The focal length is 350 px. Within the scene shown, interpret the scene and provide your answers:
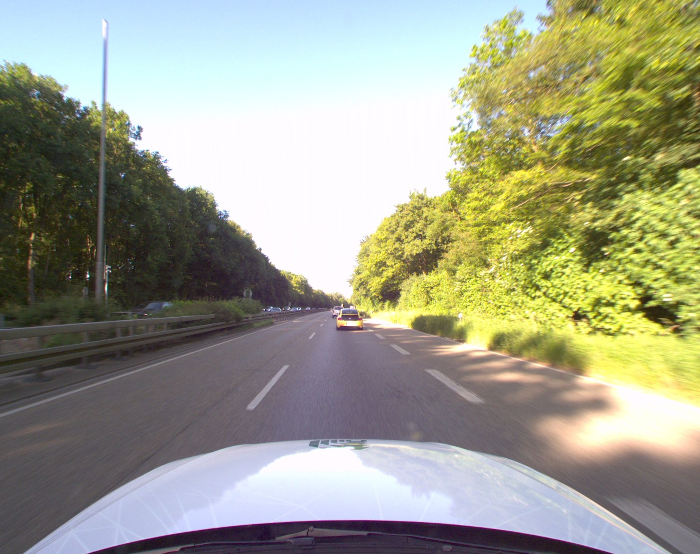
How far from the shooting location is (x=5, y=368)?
558 cm

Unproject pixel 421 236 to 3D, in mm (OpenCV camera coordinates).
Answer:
(9384, -5170, 48168)

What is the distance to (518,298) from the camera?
54.9 feet

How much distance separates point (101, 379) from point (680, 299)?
14.3 meters

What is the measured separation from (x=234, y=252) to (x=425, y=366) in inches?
2226

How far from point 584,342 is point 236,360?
8846 mm

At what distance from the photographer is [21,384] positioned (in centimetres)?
631

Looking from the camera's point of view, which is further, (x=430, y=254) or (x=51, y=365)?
(x=430, y=254)

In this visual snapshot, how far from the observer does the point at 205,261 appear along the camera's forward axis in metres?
62.9

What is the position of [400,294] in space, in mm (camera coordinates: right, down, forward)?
(7851, 2891, 56314)

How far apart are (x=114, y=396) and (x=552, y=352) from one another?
10162 millimetres

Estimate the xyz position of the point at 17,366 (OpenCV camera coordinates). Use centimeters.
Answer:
(-586, 154, 584)

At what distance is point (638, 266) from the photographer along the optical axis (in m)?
10.7

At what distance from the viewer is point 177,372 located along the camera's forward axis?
7990 mm

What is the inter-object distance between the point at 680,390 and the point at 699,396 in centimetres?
38

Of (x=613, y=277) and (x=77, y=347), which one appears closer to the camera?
(x=77, y=347)

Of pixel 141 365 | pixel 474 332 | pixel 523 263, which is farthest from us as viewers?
pixel 523 263

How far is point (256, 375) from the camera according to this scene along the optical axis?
768 cm

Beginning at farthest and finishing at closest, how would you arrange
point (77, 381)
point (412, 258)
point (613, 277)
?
point (412, 258) → point (613, 277) → point (77, 381)

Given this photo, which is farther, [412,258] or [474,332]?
[412,258]

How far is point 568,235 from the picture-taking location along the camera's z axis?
1445 centimetres

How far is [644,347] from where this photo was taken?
7221mm

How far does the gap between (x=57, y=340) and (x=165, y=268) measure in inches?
1756
